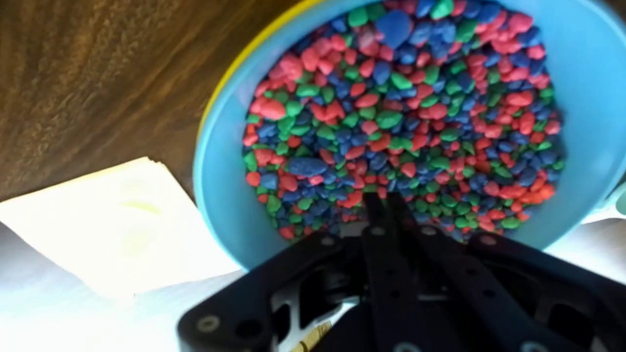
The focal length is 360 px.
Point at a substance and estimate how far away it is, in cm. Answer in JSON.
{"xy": [391, 122], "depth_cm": 15.0}
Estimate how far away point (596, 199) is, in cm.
15.7
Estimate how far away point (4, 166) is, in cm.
21.2
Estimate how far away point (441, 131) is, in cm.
16.6
